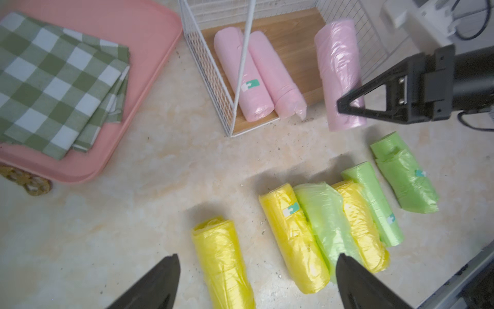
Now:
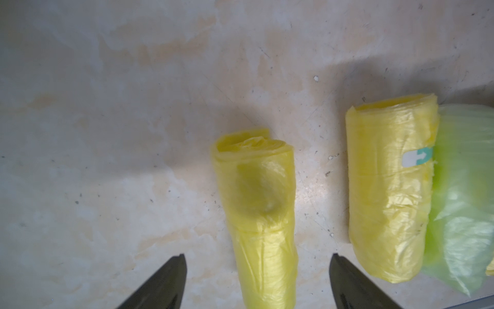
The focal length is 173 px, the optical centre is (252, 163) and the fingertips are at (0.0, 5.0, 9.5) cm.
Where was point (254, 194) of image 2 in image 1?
[214, 249]
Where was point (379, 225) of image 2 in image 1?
[290, 253]
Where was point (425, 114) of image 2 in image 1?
[283, 192]
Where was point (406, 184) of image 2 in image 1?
[290, 224]
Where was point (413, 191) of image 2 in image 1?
[295, 227]
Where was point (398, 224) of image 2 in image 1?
[297, 248]
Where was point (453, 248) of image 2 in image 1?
[332, 254]
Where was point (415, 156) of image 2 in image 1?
[288, 210]
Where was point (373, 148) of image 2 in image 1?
[271, 211]
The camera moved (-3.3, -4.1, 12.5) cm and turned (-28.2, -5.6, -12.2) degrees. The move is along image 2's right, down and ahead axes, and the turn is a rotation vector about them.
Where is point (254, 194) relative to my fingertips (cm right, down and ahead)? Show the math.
Same point in image 1: (214, 249)
Lens distortion: small, but non-square pixels can throw off triangulation
Estimated depth ≈ 10.5 cm
Right of the camera ≈ 0.1 cm
Down from the camera ≈ 1.7 cm
Offset = (right, down, depth) - fingertips = (0.1, 1.7, 10.5) - (0.0, 5.0, 9.5) = (0.1, -3.3, 1.0) cm
Is that point where the fingertips would close? no
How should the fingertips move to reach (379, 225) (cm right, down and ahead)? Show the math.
Same point in image 1: (290, 253)
Lens distortion: small
Corrected for the turn = (290, 253) rotated by (28.2, 5.6, 12.2) degrees = (293, 169)
Shift in x = 293 - 379 = -86 px
Pixels from centre = 293 - 252 = 41 px
Depth = (focal length * move right - pixels from centre * move ahead) / shift = (173 * (-3.3) - 41 * 12.5) / (-86) = (-570.9 - 512.5) / (-86) = -1083.4 / (-86) = 12.6 cm
Right of the camera ≈ 9.2 cm
Down from the camera ≈ 4.2 cm
Offset = (right, down, depth) - fingertips = (9.2, 4.2, 12.6) - (0.0, 5.0, 9.5) = (9.2, -0.8, 3.1) cm
Is that point where the fingertips would close? no
